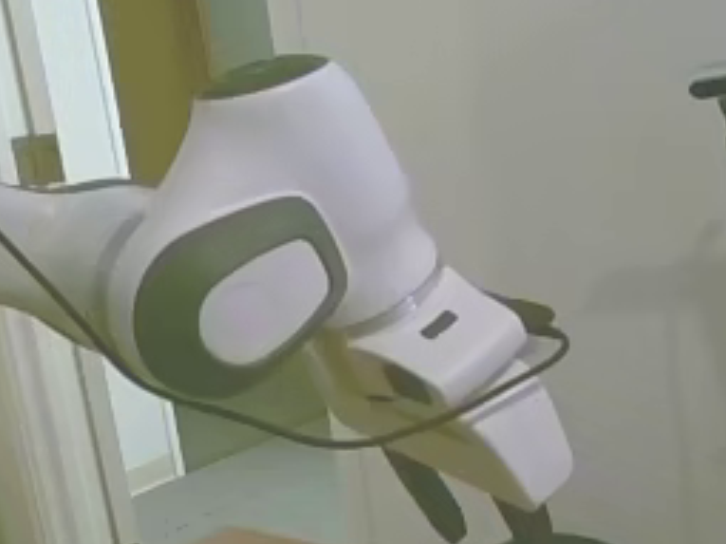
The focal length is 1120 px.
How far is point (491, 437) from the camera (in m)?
0.573
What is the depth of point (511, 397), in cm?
57.8
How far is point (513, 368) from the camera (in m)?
0.585
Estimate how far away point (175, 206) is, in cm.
52.3
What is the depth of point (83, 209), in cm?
58.9
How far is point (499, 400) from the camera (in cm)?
57.6
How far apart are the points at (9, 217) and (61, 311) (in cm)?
5.5
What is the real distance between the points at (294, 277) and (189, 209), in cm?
5.8
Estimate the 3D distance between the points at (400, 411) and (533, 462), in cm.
10.1
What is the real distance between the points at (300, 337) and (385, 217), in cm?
7.9
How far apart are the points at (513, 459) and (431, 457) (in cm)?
8.9
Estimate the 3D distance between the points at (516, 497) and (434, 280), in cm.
12.4
